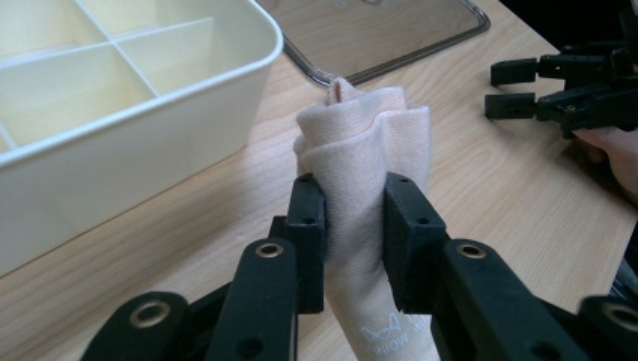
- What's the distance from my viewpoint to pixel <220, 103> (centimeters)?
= 14.4
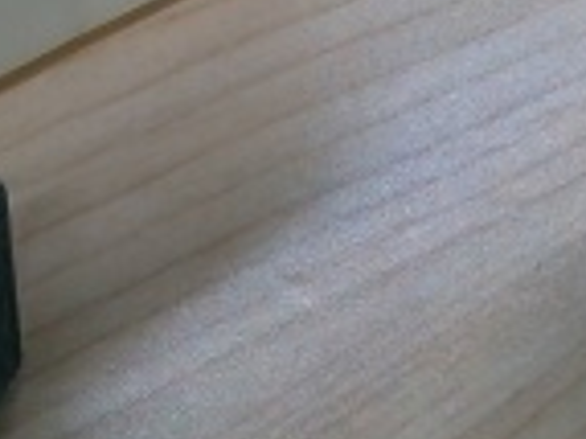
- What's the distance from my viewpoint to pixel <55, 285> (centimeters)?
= 10.6
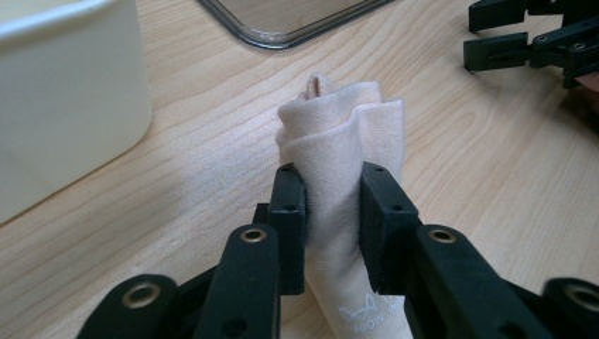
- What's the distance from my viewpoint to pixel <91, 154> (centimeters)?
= 12.1
